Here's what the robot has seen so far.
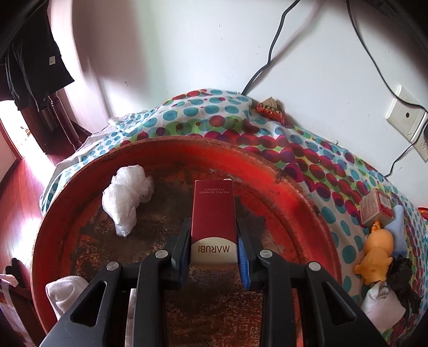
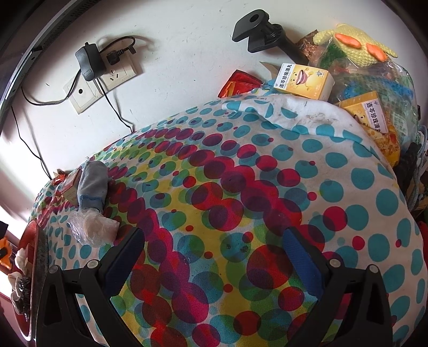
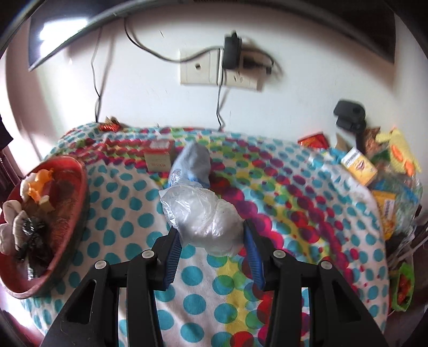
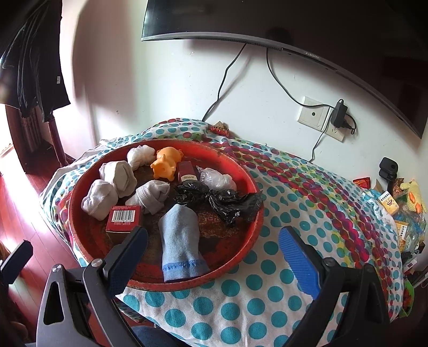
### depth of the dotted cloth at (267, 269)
20.7 cm

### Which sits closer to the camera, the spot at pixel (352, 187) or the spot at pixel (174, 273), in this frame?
the spot at pixel (174, 273)

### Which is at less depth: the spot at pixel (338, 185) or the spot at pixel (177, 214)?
the spot at pixel (177, 214)

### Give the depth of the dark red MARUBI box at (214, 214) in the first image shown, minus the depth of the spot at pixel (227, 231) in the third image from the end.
-2.4 cm

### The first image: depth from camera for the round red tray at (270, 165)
17.3 cm

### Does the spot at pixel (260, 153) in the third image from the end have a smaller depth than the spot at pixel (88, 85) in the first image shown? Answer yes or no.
yes

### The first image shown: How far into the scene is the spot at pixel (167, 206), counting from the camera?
18.2 cm

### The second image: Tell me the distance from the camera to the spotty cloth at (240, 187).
15.7 cm

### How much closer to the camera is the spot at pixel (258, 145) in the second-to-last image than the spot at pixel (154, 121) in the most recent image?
25.7 cm

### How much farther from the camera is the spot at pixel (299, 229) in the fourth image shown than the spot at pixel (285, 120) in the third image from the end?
8.4 cm

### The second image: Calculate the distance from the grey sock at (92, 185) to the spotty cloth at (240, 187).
20.2 cm

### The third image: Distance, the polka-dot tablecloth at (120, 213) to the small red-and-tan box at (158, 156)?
11.2 cm

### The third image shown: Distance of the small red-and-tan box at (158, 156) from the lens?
26.1 cm

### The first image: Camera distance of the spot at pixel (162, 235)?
16.1 cm

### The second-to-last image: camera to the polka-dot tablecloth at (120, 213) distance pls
21.8 cm

